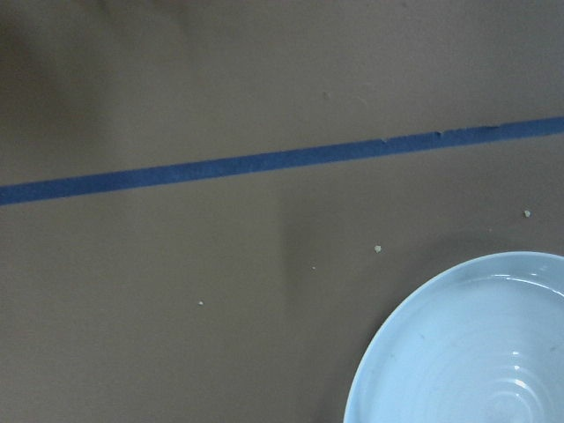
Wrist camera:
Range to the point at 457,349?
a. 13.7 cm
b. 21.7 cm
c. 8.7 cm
b.

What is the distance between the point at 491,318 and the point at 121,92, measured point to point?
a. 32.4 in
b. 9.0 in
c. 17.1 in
b.

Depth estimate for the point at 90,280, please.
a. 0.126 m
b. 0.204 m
b.

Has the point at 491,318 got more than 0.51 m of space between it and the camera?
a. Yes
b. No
b.

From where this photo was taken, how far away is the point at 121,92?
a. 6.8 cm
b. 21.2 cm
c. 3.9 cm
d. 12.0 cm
b.

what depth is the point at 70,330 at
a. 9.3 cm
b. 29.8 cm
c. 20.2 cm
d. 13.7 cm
c.

